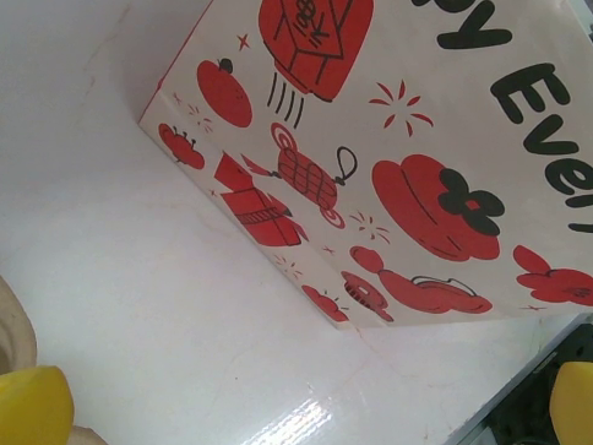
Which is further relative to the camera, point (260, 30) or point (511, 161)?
point (260, 30)

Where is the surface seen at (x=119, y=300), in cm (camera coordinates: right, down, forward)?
(-10.6, 4.7, 29.1)

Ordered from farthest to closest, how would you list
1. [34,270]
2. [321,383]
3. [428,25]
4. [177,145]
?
1. [321,383]
2. [177,145]
3. [34,270]
4. [428,25]

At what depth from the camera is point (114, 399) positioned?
0.278 m

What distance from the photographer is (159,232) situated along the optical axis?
31.3 centimetres

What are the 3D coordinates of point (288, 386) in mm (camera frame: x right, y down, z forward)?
(-5, 113, 335)

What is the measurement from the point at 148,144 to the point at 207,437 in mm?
191

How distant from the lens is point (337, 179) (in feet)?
0.741

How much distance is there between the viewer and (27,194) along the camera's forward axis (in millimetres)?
278

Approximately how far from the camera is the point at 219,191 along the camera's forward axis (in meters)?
0.315

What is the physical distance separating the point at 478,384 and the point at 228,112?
0.337 meters

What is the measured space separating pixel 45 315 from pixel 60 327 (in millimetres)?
11

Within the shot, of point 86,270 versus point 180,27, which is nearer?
point 86,270

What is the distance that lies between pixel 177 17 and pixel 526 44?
29.1cm

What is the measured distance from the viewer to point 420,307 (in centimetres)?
27.3

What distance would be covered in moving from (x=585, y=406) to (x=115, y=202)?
27.8cm

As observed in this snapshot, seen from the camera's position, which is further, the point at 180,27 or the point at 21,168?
the point at 180,27

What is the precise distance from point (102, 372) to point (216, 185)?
0.129 meters

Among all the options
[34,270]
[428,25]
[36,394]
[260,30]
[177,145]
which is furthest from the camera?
[177,145]

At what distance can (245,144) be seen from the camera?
255mm

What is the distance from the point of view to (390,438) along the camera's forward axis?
1.210 feet

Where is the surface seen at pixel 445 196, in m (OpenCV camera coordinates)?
(0.059, -0.010, 0.191)

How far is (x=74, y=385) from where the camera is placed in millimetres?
269
